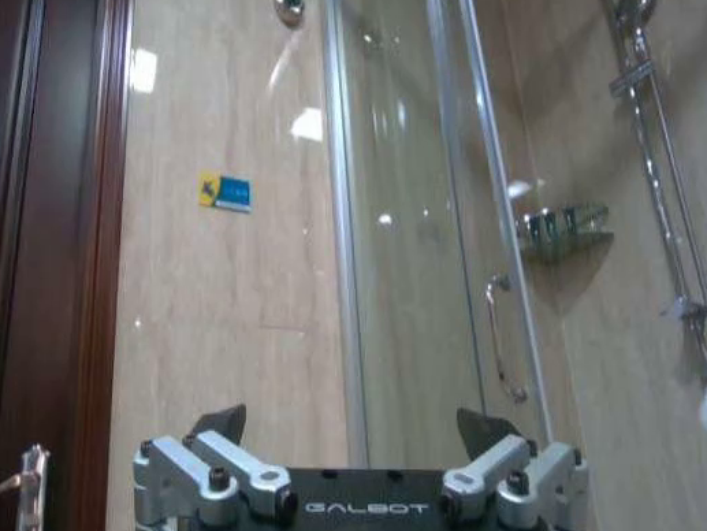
how far is the spot at pixel <587, 43> from the shower rail at pixel <651, 144> in real life
I need it in centimeters.
Approximately 37.6 cm.

Checking: how far is the shower rail at pixel <651, 144> from my camera right now (centimeters)?
Approximately 130.1 cm.

Please tell me the depth of the spot at pixel <587, 43> as seen from the camera. I need it in centimeters.
Approximately 152.1 cm.

Which of these is closer to the viewer: the spot at pixel <432, 41> or the spot at pixel <569, 155>?
The spot at pixel <432, 41>.

If I'm looking through this camera, how far away is the spot at pixel <360, 377> (centimeters)?
Approximately 102.9 cm.

Tell me the distance between the spot at pixel <360, 377> and the spot at pixel <235, 97>. I need it in centimeters.
Approximately 59.1 cm.

